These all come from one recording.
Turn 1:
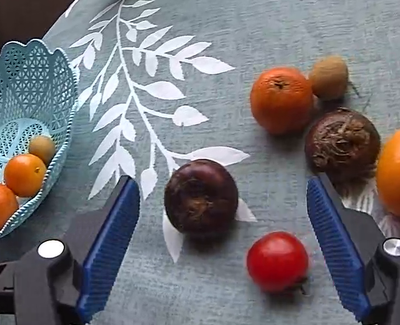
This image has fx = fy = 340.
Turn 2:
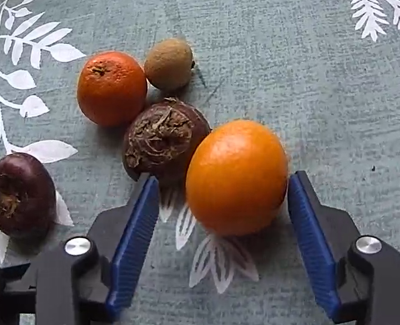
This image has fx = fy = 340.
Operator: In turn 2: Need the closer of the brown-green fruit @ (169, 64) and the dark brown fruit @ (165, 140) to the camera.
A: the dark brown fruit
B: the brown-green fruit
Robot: A
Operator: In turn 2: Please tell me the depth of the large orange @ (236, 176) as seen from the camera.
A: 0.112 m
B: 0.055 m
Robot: A
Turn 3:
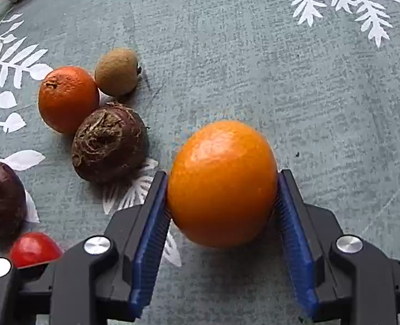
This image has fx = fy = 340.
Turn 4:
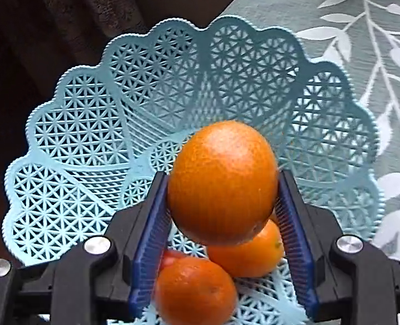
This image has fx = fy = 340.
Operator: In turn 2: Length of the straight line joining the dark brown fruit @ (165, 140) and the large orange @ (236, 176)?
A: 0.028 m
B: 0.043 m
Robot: B
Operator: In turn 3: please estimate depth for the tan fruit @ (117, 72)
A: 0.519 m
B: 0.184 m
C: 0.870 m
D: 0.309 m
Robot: B
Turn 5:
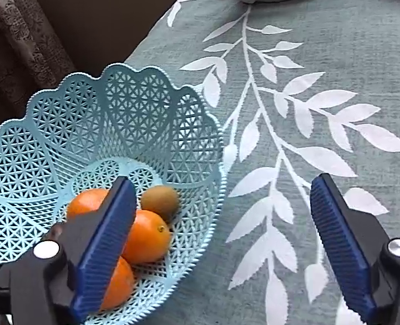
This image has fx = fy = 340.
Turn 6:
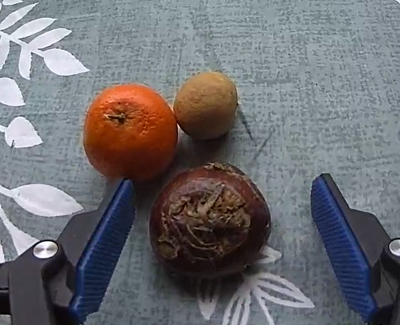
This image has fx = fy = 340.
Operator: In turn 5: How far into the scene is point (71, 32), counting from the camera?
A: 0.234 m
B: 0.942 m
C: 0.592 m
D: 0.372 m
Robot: B
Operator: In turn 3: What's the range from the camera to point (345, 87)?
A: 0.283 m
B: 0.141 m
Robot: B
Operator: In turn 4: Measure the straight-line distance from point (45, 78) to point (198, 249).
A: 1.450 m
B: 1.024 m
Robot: A
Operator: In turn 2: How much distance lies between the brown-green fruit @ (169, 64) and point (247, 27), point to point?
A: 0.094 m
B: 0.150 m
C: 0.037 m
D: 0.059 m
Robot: D
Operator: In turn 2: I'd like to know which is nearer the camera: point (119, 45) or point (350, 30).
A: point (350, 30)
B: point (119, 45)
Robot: A
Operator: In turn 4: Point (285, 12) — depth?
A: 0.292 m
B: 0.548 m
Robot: A
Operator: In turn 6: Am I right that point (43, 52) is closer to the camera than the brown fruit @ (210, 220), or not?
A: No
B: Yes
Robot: A
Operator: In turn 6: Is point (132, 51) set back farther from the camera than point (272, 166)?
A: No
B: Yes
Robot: B
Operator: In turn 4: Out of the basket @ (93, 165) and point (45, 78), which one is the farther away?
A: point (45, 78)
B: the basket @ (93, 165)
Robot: A
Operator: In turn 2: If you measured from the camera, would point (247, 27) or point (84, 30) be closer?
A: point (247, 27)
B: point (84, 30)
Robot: A
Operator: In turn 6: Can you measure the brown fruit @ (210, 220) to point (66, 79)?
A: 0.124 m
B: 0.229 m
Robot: A
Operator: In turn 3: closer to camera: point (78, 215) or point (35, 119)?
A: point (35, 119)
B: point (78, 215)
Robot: B
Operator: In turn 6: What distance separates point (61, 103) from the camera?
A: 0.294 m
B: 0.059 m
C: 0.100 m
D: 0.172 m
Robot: D
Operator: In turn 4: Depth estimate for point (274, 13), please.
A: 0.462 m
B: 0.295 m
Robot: B
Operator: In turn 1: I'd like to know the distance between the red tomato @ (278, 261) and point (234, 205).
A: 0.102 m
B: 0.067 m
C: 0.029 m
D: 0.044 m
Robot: D
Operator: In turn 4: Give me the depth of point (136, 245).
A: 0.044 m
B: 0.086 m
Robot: B
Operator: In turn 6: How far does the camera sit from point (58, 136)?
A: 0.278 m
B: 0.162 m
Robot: B
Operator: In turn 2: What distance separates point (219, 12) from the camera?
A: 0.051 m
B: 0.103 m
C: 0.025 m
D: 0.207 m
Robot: D
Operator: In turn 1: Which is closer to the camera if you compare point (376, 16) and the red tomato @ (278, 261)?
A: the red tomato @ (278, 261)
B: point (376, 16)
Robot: A
